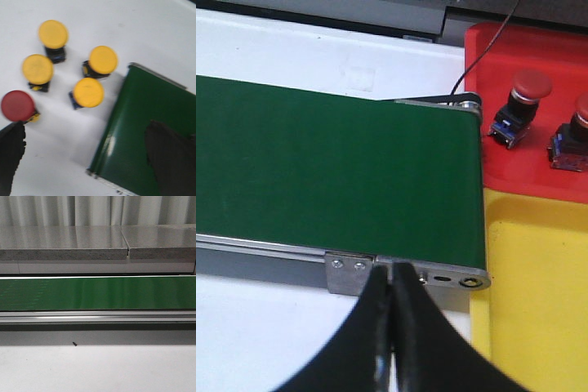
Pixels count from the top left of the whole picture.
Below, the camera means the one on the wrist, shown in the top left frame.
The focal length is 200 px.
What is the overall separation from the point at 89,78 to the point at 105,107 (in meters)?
0.087

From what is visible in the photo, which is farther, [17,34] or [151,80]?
[17,34]

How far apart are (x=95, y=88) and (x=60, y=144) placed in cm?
11.2

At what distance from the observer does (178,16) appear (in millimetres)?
384

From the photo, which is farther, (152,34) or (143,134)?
(152,34)

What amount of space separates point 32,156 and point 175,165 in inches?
9.86

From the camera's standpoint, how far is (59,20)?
1.098ft

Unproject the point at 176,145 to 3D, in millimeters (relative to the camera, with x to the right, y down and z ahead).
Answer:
(33, 20, 88)

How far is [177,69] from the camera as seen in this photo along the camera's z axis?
1.201 feet

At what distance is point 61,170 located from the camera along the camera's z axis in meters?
0.301

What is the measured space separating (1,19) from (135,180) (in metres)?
0.310

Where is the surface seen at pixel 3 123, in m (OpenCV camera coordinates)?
(-0.140, 0.038, 0.293)

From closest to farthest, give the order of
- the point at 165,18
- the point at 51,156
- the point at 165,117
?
the point at 165,117 < the point at 51,156 < the point at 165,18

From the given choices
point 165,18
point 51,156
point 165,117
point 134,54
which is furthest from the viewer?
point 165,18

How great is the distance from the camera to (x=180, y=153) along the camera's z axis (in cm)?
8.4

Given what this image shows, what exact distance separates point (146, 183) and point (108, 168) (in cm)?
5.0

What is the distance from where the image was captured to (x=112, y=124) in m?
0.258

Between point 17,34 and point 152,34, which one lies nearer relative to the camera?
point 17,34

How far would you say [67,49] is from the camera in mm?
330

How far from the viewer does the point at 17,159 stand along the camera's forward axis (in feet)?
0.347

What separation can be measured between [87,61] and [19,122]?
0.641 ft

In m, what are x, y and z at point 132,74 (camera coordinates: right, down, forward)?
(0.047, -0.032, 0.273)

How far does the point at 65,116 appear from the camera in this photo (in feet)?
1.027
